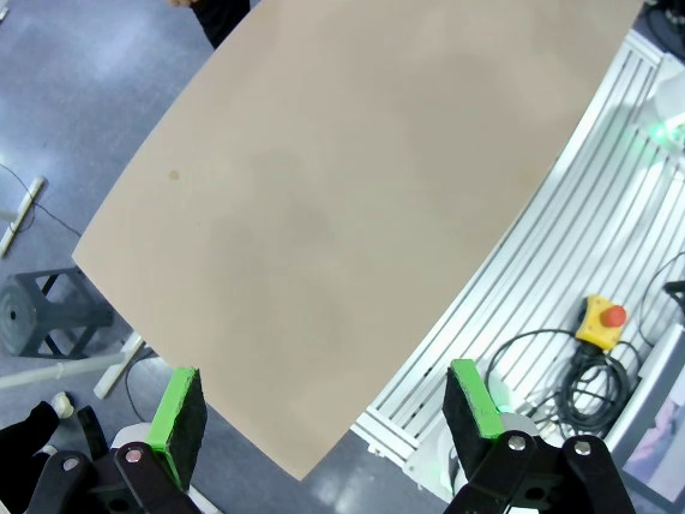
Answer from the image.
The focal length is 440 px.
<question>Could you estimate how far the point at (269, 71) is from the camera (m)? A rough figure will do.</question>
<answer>0.71</answer>
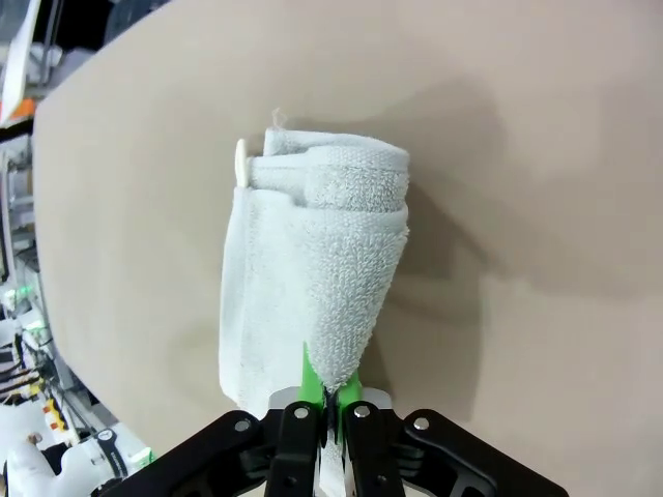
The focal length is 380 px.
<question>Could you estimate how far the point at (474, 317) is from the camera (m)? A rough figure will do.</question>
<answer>0.19</answer>
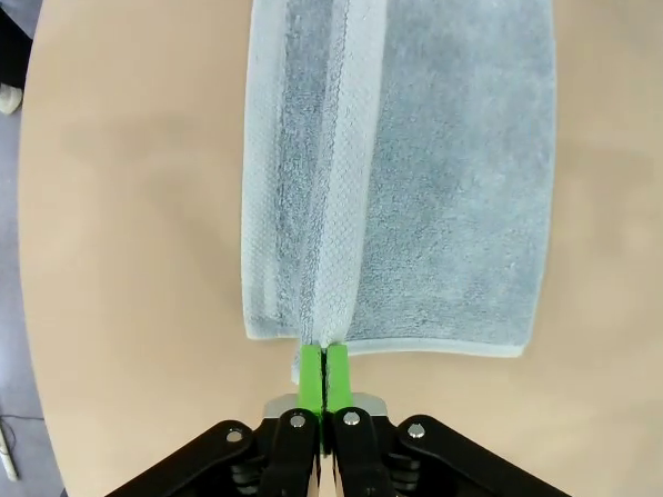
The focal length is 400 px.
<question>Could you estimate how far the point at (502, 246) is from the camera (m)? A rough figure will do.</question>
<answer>0.22</answer>
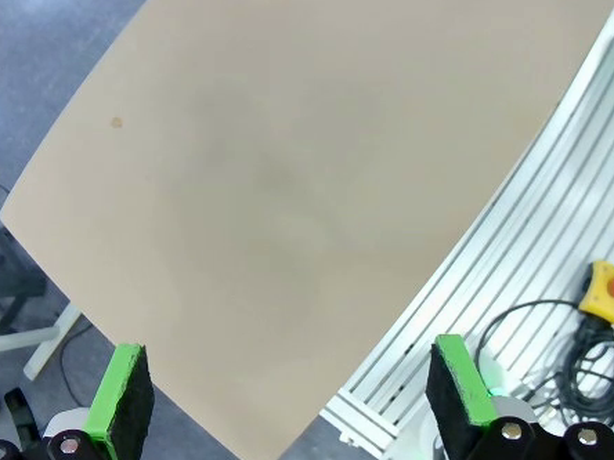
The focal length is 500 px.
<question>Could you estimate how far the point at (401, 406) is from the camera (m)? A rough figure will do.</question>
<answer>0.76</answer>
